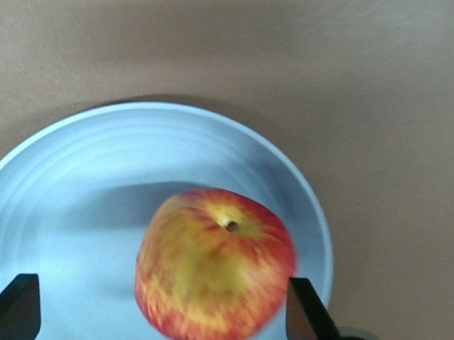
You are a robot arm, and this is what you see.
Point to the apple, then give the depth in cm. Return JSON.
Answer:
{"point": [214, 264], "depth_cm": 16}
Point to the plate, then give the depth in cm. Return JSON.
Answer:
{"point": [36, 205], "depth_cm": 21}
